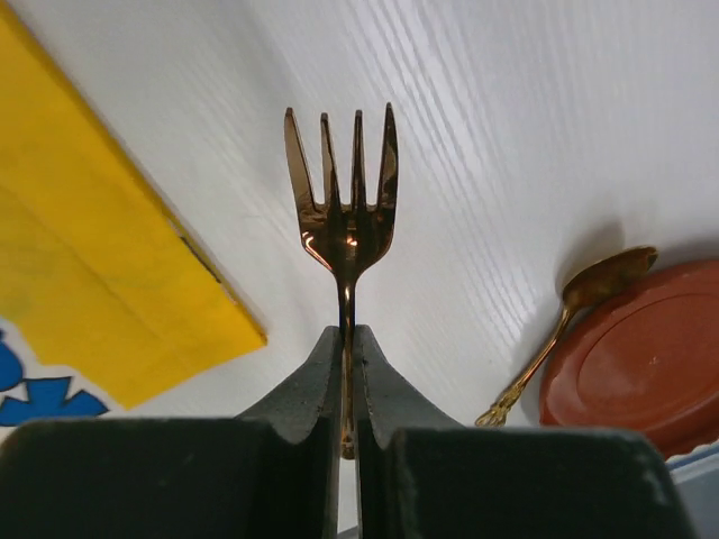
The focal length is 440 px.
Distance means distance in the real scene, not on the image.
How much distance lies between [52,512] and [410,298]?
20.2 centimetres

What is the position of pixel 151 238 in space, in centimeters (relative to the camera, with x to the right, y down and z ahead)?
(-8.9, -1.5, 18.6)

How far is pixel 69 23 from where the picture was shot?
14.2 centimetres

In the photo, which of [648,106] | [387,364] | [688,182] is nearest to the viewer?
[387,364]

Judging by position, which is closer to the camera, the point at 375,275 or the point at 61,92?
the point at 61,92

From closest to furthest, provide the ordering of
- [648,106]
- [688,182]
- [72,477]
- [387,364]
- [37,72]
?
[72,477], [387,364], [37,72], [648,106], [688,182]

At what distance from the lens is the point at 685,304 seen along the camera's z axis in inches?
10.01

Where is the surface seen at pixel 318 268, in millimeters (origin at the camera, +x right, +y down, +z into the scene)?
(-19, -2, 208)

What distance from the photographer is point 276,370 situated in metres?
0.240

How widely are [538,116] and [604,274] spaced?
0.093 m

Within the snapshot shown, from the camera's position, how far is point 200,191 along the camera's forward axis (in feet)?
0.589

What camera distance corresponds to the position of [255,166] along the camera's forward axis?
0.582ft

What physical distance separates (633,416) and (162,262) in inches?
12.70

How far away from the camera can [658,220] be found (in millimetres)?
221

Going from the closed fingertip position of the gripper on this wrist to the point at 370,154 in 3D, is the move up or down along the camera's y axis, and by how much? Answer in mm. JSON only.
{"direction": "up", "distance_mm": 69}

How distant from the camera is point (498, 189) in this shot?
0.652 feet

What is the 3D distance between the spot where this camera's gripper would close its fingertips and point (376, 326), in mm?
85

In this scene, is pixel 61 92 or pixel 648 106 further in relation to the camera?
pixel 648 106

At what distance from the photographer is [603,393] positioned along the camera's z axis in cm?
29.1

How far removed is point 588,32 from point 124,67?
0.172m

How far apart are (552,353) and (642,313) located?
0.056 metres

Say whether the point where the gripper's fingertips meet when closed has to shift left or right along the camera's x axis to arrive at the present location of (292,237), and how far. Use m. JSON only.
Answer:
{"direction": "left", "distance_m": 0.026}

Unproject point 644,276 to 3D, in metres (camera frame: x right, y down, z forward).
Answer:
(0.152, 0.002, 0.232)

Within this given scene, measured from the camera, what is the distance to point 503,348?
0.257m

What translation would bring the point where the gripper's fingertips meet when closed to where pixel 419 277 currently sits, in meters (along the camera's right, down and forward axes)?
(0.034, -0.018, 0.071)

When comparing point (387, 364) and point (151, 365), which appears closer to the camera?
point (387, 364)

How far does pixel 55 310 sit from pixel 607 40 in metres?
0.260
